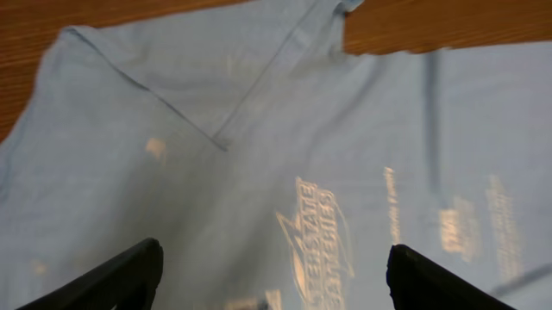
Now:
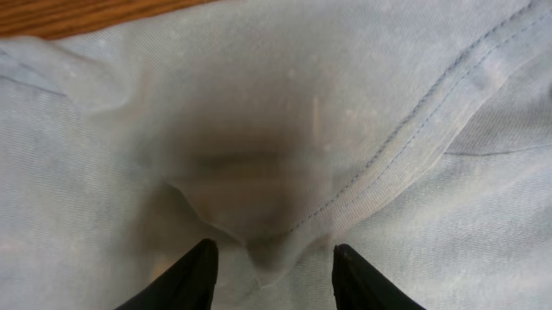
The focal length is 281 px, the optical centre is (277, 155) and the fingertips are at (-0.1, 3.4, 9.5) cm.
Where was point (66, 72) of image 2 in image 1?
[105, 43]
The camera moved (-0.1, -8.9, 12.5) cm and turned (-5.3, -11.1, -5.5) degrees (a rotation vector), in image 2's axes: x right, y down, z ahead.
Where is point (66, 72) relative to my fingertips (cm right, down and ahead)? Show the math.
Match in image 1: (105, 43)
Lens distortion: small
Without the rotation = (105, 43) rotated by (5.3, 11.1, 5.5) degrees = (179, 10)
Disparity in x = 179 - 66 = 113 px
Pixels from centre = 179 - 277 = -98 px
Depth = (focal length * move right - pixels from centre * move ahead) / disparity = (281 * (-0.1) - (-98) * 12.5) / 113 = (-28.1 - (-1225)) / 113 = 1196.9 / 113 = 10.6 cm
Right of the camera: about -8.1 cm
Down from the camera: about -3.2 cm
Offset = (right, down, depth) - fingertips = (-8.1, -3.2, 10.6) - (-0.1, 3.4, 9.5) = (-8.0, -6.6, 1.1) cm
Would closing now pinch that exact spot? no
